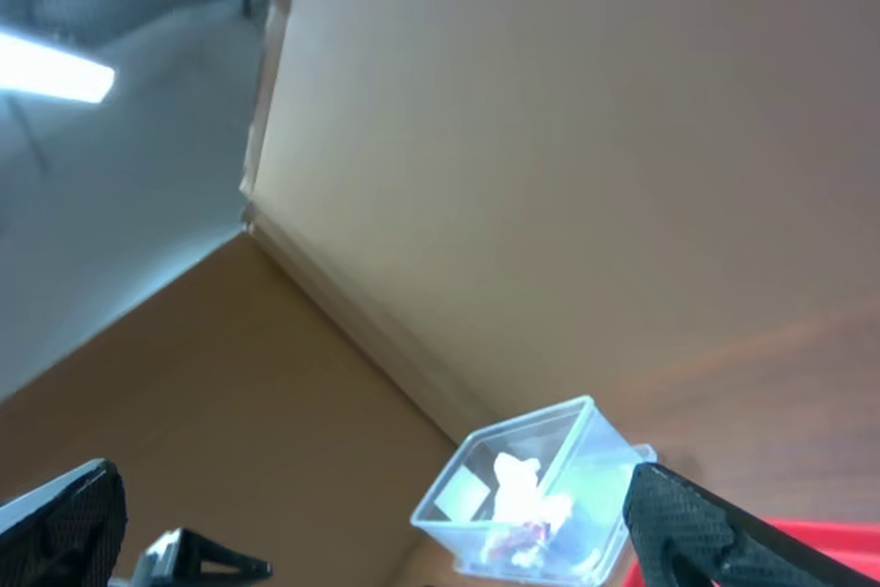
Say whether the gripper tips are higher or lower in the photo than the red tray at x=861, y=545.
In the photo, the gripper tips appear higher than the red tray at x=861, y=545.
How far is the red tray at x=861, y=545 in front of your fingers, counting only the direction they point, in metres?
Still 0.176 m.
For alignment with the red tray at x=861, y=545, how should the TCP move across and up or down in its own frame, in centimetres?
The in-plane displacement from the gripper axis to the red tray at x=861, y=545 amounts to 31.8 cm to the right and 22.4 cm down.
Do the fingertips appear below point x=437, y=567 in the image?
No.
